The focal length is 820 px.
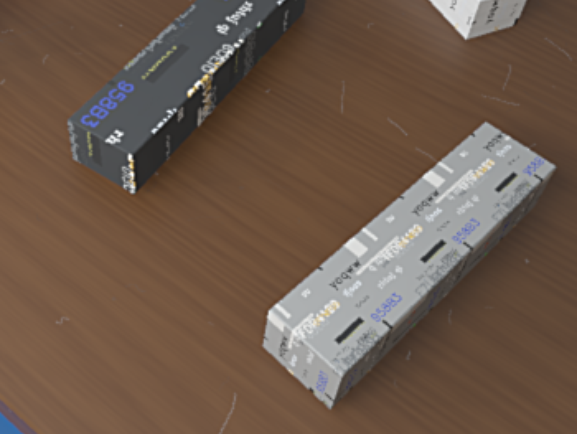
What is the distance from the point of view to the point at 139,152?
468mm

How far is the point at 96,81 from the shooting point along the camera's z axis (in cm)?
54.4

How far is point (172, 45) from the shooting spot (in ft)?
1.699

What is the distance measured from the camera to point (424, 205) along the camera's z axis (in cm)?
46.1

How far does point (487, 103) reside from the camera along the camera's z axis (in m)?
0.568

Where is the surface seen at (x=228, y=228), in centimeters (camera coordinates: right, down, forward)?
(-3.6, 0.6, 48.5)

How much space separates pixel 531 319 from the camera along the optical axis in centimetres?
47.2

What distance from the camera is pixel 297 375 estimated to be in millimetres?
432

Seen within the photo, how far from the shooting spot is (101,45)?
565mm

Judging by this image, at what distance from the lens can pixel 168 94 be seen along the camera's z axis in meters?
0.492
